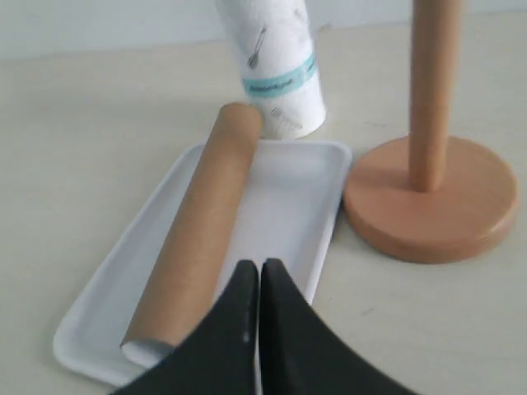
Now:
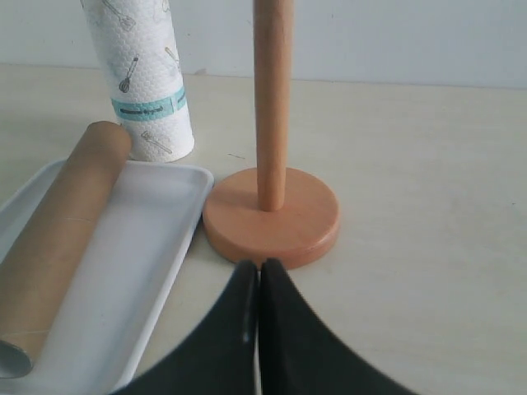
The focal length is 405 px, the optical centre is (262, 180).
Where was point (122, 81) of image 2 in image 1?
[250, 56]
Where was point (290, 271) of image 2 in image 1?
[455, 265]
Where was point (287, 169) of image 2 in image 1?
[442, 138]
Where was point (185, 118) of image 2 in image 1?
[315, 88]
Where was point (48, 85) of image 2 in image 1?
[180, 65]
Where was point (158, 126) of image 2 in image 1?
[287, 100]
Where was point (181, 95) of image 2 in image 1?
[311, 62]
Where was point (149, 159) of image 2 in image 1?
[279, 137]
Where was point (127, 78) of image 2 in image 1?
[255, 53]
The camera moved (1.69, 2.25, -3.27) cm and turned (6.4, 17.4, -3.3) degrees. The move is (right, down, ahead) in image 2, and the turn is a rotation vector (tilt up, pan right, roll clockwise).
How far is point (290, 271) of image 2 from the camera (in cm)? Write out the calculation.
In image 1: (455, 265)
Lens distortion: small
Without the rotation = (455, 265) rotated by (-6.4, -17.4, 3.3) degrees = (317, 311)
Shift in y = 311 − 271 = 40 px
Pixels from centre = 311 − 180 = 131 px
Depth = (focal length × move down − pixels from centre × move ahead) / shift = (405 × 2.25 − 131 × (-3.27)) / 40 = (911.25 − (-428.37)) / 40 = 1339.62 / 40 = 33.5 cm
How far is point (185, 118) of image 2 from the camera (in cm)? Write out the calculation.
In image 1: (315, 88)
Lens distortion: small
Without the rotation = (315, 88) rotated by (-6.4, -17.4, 3.3) degrees = (195, 134)
Shift in y = 134 − 118 = 16 px
Pixels from centre = 134 − 180 = -46 px
Depth = (focal length × move down − pixels from centre × move ahead) / shift = (405 × 2.25 − (-46) × (-3.27)) / 16 = (911.25 − 150.42) / 16 = 760.83 / 16 = 47.6 cm
